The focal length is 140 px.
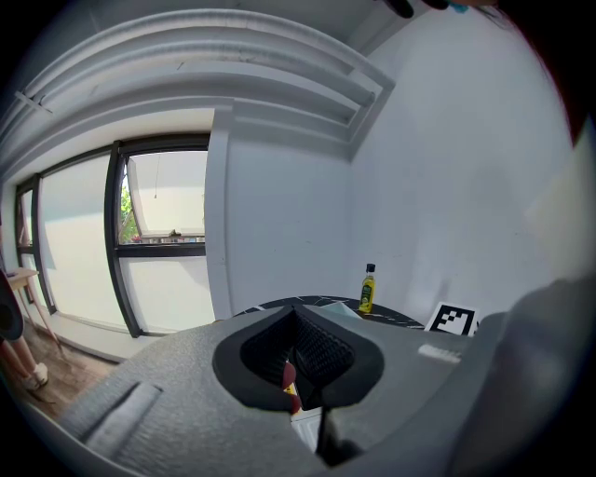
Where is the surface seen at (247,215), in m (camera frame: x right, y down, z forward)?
(-0.296, -0.129, 0.806)

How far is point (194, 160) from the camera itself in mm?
898

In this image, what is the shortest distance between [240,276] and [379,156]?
1.203m

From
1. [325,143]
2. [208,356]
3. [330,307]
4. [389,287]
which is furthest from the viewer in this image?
[325,143]

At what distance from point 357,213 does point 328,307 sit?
2.820ft

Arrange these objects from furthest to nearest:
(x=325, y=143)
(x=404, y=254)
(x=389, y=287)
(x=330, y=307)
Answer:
(x=325, y=143) > (x=389, y=287) > (x=404, y=254) > (x=330, y=307)

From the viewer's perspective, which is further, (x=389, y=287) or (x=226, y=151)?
(x=389, y=287)

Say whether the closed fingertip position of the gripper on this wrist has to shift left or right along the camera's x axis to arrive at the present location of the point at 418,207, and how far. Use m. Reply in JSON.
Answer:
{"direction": "right", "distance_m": 0.637}

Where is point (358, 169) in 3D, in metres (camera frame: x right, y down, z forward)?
(0.476, -0.525, 0.968)

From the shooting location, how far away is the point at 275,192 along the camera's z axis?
852 millimetres

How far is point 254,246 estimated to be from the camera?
2.757 feet

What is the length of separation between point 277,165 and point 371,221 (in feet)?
2.389

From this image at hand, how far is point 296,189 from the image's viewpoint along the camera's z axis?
90.1 cm

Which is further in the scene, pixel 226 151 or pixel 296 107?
pixel 296 107

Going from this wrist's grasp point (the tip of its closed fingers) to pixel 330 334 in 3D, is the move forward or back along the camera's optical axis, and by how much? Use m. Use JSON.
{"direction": "back", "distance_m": 0.048}

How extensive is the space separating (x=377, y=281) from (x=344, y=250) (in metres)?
0.353

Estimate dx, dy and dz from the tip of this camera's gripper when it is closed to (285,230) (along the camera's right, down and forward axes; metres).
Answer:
(-0.083, -0.097, 0.791)

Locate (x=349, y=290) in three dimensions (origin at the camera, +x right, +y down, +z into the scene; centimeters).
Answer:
(44.5, 44.9, 110.7)

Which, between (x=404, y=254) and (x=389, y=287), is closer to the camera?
(x=404, y=254)

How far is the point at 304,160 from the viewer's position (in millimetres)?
898

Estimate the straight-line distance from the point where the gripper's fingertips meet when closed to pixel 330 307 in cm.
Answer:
29.3

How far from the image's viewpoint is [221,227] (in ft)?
2.397

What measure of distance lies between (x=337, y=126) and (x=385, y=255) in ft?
3.548

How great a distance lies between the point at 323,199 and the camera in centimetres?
98.1

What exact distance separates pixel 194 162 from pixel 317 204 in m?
1.038

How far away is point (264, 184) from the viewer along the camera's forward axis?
0.823 m

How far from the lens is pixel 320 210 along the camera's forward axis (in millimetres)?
980
